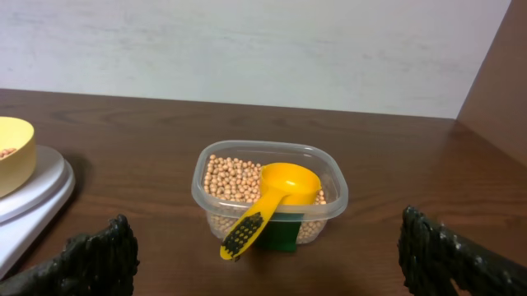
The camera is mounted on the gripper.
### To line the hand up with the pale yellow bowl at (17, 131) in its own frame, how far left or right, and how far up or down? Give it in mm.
272 millimeters left; 36 millimeters down

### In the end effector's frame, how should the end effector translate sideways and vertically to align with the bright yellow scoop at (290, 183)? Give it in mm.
31 millimeters right; 88 millimeters down

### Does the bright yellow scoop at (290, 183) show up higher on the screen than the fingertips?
yes

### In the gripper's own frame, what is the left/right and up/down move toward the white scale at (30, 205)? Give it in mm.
235 millimeters left; 95 millimeters down

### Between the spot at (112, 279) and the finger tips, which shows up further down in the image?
the spot at (112, 279)

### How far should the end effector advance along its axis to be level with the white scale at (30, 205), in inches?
approximately 5.7 inches

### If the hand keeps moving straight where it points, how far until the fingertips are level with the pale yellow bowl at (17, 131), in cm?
approximately 20.1 centimeters

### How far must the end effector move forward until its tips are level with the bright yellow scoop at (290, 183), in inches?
approximately 7.1 inches

